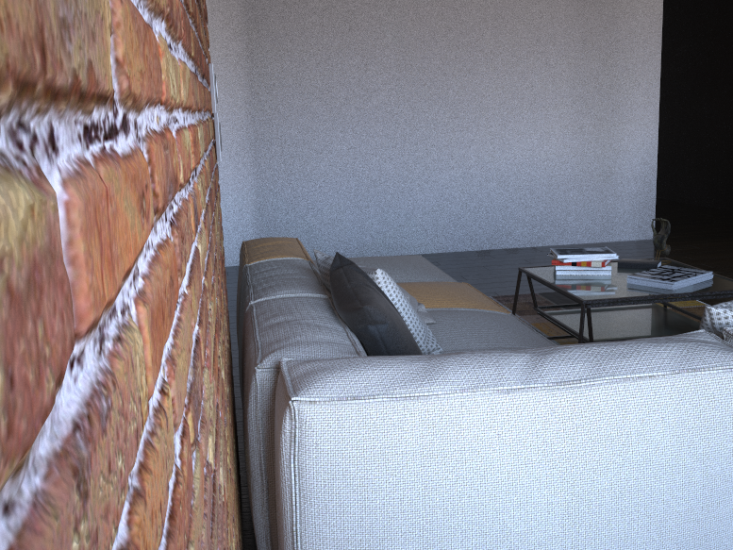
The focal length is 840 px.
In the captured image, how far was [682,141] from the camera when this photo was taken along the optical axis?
31.6 feet

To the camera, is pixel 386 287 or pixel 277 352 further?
pixel 386 287

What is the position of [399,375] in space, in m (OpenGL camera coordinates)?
(0.07, -0.21, -1.72)

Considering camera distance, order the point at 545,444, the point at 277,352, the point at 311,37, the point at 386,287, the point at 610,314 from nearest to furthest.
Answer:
1. the point at 545,444
2. the point at 277,352
3. the point at 386,287
4. the point at 610,314
5. the point at 311,37

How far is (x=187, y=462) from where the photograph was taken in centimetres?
54

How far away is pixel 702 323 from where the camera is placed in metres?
2.12

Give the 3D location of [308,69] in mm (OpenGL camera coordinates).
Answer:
(-460, 1610, -6571)

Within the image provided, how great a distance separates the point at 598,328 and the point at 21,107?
376cm

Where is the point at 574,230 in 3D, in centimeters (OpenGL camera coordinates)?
(176, 37, -717)

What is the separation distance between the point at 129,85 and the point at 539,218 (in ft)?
22.7

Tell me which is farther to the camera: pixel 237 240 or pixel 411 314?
pixel 237 240

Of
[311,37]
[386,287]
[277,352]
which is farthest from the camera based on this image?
[311,37]

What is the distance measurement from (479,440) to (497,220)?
549 cm

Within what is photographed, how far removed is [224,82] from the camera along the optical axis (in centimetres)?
648

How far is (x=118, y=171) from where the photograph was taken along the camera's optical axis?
311mm

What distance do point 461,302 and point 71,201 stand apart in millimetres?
3294

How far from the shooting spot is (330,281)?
8.22 ft

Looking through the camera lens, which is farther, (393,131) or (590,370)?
(393,131)

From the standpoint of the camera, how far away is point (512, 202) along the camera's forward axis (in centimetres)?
704

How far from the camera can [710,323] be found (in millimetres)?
2095

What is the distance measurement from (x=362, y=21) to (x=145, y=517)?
21.6 ft

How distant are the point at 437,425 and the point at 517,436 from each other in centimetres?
17

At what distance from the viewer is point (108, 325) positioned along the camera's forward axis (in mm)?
293
